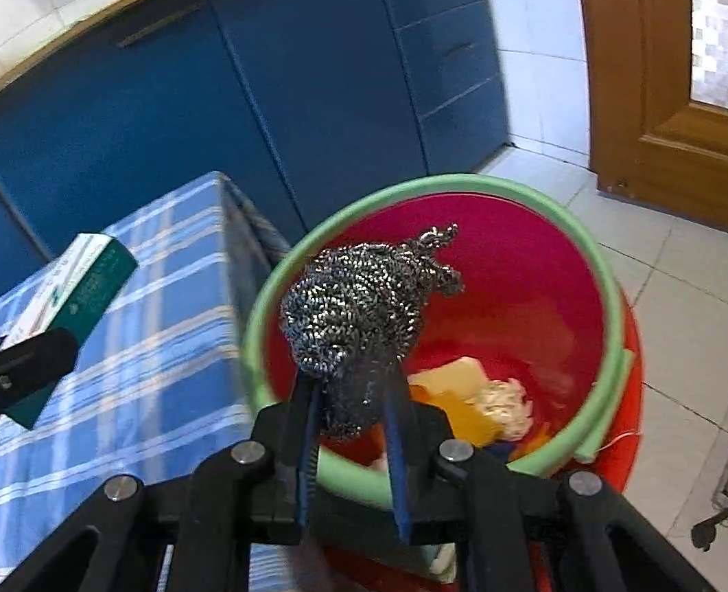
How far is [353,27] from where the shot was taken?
0.752m

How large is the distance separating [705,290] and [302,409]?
3.340 feet

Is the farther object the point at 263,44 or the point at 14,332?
the point at 263,44

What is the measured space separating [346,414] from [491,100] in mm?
1250

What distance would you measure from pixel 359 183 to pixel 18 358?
90.2cm

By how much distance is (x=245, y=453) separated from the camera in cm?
7.7

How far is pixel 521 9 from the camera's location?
2.965 feet

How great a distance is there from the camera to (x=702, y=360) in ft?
2.094

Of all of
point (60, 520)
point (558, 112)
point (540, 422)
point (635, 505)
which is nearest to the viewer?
point (60, 520)

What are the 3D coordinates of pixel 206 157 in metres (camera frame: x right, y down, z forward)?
(-0.285, -0.248, 0.697)

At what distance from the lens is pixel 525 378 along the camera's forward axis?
42.9 cm

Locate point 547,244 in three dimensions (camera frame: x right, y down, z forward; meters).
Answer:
(0.141, -0.037, 0.299)

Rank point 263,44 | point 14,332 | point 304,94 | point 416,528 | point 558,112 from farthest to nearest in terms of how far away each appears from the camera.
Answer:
point 558,112 → point 304,94 → point 263,44 → point 14,332 → point 416,528

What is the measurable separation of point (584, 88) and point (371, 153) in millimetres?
646

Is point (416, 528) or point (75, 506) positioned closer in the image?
point (416, 528)

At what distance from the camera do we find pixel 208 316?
27.7 cm

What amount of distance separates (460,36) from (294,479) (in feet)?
3.796

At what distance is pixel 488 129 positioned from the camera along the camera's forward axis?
117.6cm

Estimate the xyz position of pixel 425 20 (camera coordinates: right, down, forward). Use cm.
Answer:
(15.5, -65.8, 85.2)

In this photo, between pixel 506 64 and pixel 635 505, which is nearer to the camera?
pixel 635 505

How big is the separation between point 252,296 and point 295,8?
630 mm

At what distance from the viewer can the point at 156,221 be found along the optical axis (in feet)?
1.342

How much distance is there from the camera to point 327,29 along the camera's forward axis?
720mm
